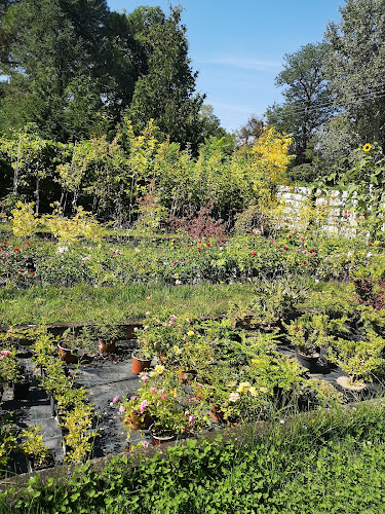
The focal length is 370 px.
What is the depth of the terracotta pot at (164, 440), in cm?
251.2
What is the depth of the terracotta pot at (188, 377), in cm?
324.0
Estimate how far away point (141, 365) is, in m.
3.584
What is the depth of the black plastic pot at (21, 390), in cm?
302.7
